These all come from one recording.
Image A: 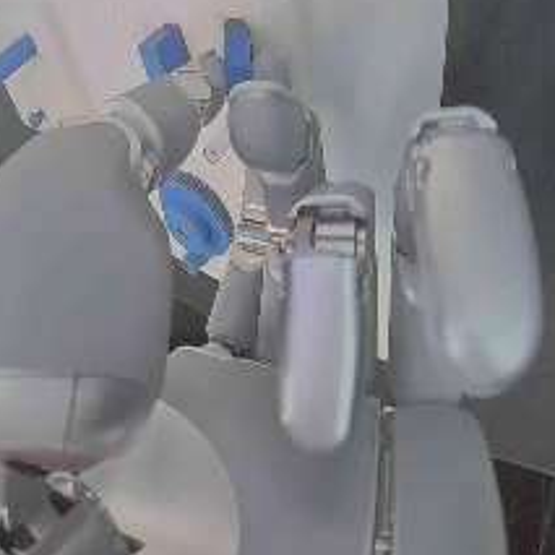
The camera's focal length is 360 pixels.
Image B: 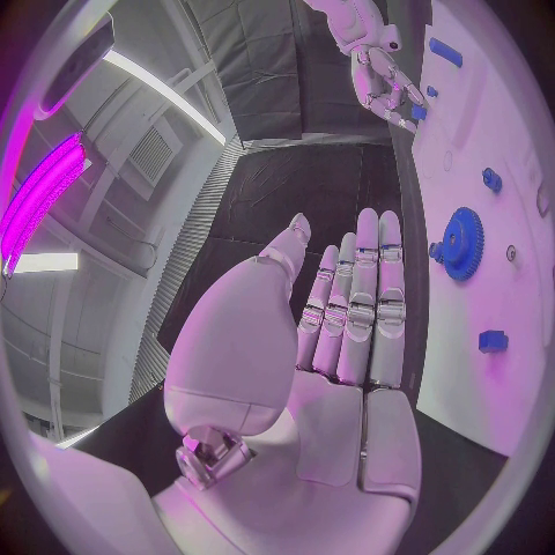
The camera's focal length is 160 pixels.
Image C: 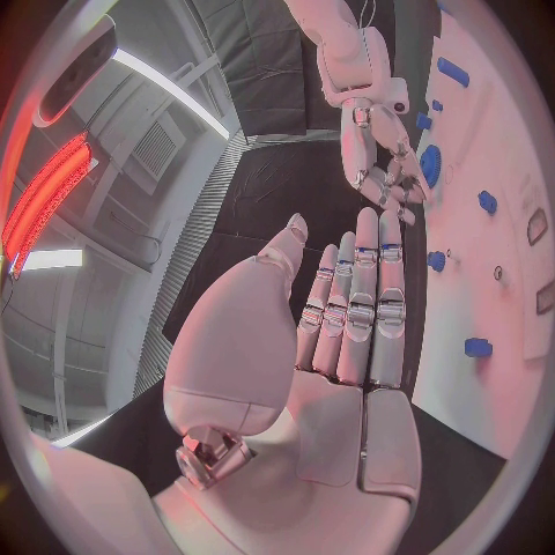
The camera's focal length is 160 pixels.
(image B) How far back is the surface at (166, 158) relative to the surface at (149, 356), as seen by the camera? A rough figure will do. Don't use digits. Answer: Forty-seven centimetres
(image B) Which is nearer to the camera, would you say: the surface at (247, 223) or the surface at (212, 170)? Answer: The surface at (247, 223)
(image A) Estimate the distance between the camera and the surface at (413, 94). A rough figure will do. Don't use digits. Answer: Twelve centimetres
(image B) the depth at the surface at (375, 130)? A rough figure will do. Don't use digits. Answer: Ninety centimetres
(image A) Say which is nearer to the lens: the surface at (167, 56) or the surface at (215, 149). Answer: The surface at (167, 56)
